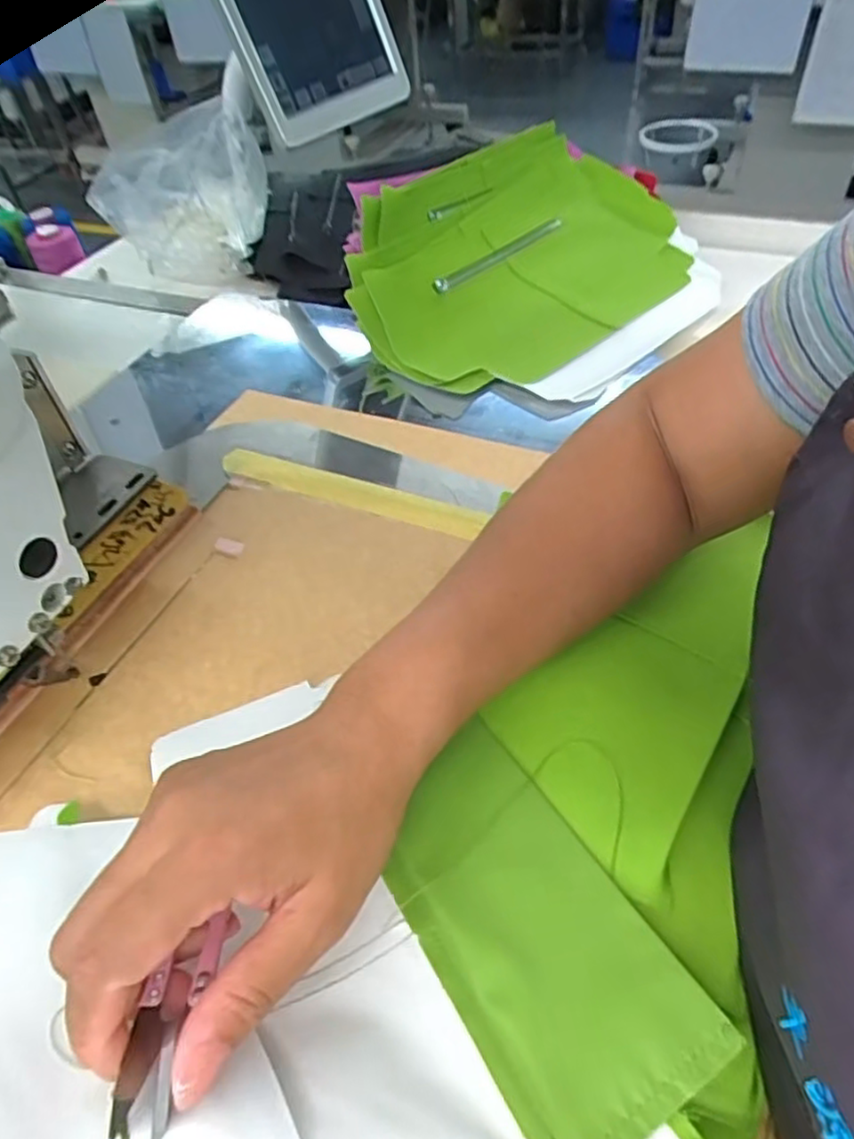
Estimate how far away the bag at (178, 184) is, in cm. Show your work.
Opposite edges: (89, 205), (245, 76)
Actual size ≈ 21.0 cm
Apparent size = sqrt((245 - 89)^2 + (205 - 76)^2) = 202 px
Focal length ≈ 700 px
Distance from the camera = focal length * actual size / apparent size = 700 * 21.0 / 202 = 72.8 cm
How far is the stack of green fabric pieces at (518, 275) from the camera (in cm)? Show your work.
Opposite edges: (365, 338), (668, 206)
Actual size ≈ 29.0 cm
Apparent size = sqrt((668 - 365)^2 + (338 - 206)^2) = 331 px
Distance from the camera = focal length * actual size / apparent size = 700 * 29.0 / 331 = 61.3 cm
